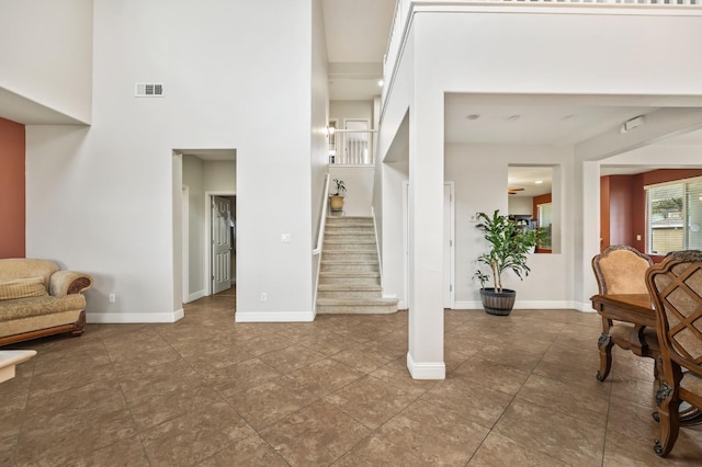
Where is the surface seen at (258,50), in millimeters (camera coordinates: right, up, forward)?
(-1330, 2620, 4039)

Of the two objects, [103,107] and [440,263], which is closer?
[440,263]

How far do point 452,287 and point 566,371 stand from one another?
2.20m

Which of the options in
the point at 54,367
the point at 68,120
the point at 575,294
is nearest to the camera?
the point at 54,367

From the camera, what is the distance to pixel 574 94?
7.86 ft

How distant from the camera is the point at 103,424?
1833 mm

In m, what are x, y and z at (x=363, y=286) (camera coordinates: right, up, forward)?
(0.21, -0.87, 4.62)

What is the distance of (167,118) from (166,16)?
143 cm

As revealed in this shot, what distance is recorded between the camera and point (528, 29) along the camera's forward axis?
2.36 meters

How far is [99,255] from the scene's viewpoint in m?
3.94

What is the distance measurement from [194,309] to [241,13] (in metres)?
4.55

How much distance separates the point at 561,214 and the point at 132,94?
6.92 m

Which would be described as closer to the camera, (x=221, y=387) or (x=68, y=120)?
(x=221, y=387)

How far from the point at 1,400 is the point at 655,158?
8192mm

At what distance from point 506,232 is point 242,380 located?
4.05 metres

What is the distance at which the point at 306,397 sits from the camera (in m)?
2.13

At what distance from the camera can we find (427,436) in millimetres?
1712

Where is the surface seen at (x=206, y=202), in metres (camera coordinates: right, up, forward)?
(-2.85, 0.62, 5.56)

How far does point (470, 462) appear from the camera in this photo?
1520mm

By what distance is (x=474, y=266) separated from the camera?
476 centimetres

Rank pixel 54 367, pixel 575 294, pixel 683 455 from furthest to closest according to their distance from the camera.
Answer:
pixel 575 294 → pixel 54 367 → pixel 683 455

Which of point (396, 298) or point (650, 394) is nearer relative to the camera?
point (650, 394)

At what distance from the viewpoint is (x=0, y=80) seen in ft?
9.40
